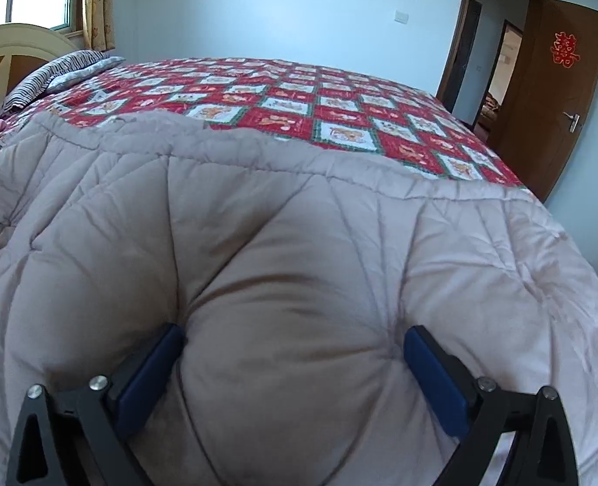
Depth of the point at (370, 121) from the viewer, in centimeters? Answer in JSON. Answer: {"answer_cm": 42.7}
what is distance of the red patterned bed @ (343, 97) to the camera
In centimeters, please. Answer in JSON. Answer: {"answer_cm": 52.4}
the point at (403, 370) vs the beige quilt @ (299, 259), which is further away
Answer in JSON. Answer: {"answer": "beige quilt @ (299, 259)"}
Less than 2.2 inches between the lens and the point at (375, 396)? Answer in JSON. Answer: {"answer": false}
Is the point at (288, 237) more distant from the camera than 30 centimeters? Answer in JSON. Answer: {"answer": false}
